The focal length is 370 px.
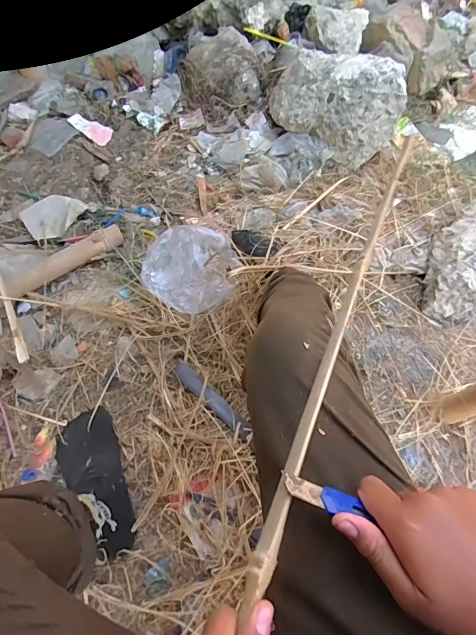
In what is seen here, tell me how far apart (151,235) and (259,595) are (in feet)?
2.586

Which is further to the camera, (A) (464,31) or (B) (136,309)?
(A) (464,31)

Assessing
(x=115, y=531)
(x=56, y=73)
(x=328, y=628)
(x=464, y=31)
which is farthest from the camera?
(x=464, y=31)

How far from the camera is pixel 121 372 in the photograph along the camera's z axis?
756 millimetres

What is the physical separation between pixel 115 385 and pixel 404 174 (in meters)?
0.918

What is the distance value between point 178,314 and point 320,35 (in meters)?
0.966

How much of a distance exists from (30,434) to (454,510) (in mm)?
690

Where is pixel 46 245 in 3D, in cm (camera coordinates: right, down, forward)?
(-44.0, -16.5, 86.2)

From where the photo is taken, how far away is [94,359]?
759 millimetres

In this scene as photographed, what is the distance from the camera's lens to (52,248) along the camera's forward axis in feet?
2.869

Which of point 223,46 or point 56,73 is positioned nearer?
point 223,46

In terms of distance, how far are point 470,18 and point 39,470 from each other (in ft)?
6.092

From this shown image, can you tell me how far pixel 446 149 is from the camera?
107.0 cm

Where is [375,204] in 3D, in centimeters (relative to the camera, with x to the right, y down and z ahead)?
(35.9, -29.4, 97.8)

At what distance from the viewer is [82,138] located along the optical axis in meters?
1.049

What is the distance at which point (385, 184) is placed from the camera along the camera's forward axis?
100.8 cm

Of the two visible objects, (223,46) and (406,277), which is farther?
(223,46)

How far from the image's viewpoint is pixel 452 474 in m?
0.672

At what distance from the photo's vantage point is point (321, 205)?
0.959 metres

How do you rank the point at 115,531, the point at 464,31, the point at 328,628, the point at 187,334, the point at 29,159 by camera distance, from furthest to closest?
the point at 464,31
the point at 29,159
the point at 187,334
the point at 115,531
the point at 328,628

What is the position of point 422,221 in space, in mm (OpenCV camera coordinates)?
(470, -245, 953)

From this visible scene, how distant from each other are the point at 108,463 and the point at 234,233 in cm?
54.6

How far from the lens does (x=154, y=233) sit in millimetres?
909
